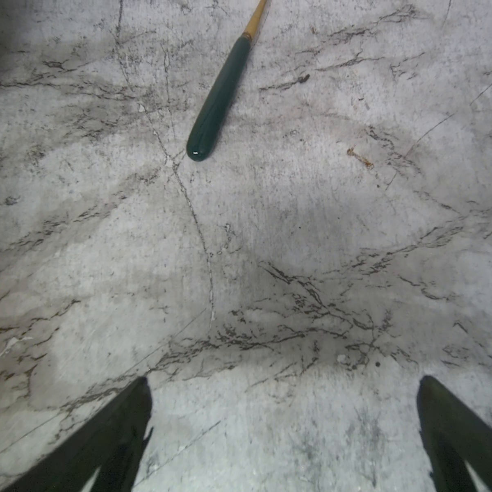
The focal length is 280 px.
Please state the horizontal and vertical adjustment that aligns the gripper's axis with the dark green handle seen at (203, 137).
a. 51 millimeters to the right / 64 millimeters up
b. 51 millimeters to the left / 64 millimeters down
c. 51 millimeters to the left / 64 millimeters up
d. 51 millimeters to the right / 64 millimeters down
c

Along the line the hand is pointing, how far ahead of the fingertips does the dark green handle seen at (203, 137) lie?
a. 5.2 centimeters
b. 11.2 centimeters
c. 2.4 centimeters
b

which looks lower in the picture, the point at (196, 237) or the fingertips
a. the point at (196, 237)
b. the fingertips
b

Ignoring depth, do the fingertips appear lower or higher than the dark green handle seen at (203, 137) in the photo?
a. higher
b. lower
b

